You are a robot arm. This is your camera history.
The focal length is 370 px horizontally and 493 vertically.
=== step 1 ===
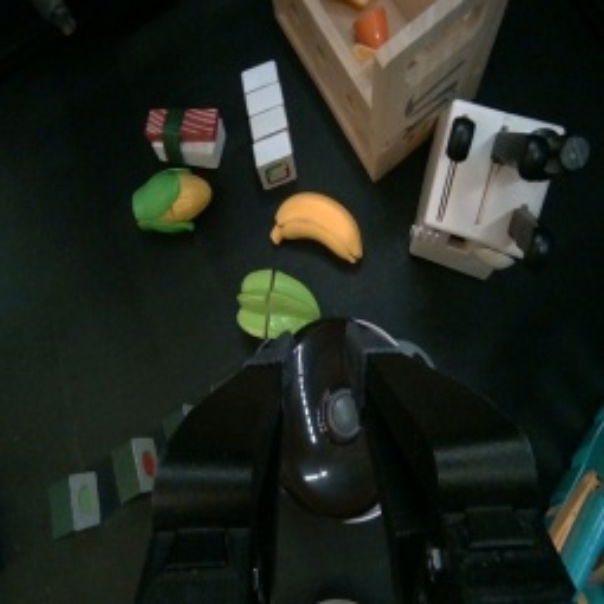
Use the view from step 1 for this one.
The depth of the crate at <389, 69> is 263 millimeters.
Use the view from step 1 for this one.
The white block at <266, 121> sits 374 millimeters from the camera.
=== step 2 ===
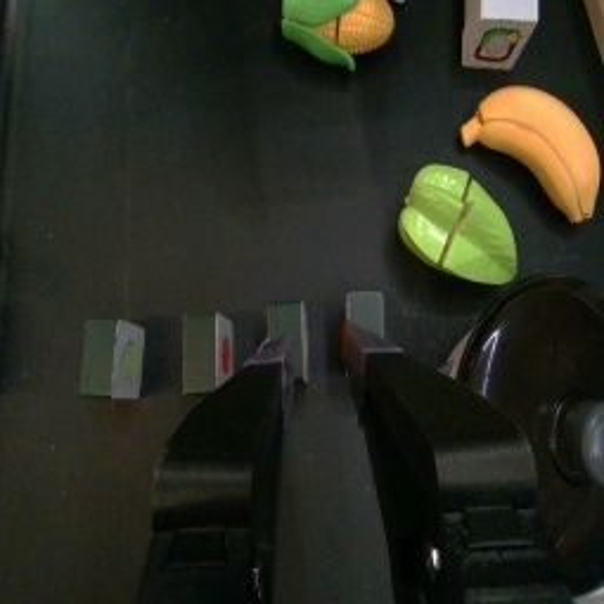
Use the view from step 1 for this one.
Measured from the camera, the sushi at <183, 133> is 369 millimeters away.
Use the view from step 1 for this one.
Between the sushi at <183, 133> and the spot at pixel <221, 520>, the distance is 353 millimeters.
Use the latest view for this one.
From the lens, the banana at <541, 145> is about 250 millimeters away.
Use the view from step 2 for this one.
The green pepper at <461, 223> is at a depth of 231 millimeters.
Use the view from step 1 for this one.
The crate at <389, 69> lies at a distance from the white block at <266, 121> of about 149 millimeters.
